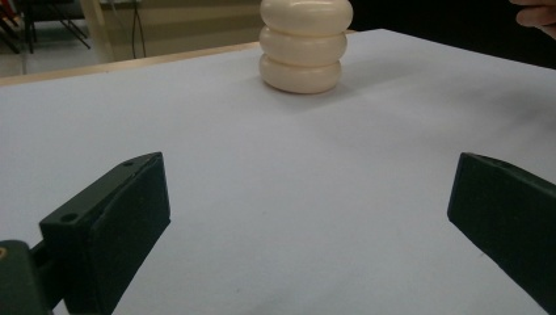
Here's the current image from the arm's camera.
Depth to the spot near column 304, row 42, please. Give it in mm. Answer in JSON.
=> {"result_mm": 298}
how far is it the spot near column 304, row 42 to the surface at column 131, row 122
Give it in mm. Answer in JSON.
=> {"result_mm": 190}
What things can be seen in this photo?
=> There is a white tabletop, a cream ringed object, two dark gripper jaws, part of a hand, and some dark furniture legs in the background.
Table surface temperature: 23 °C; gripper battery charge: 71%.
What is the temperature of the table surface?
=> The table surface is at 23 °C.
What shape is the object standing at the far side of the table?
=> It looks like a stack of rounded rings.
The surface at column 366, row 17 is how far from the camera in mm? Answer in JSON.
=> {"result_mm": 858}
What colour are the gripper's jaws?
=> The gripper's jaws are a very dark green, close to black.
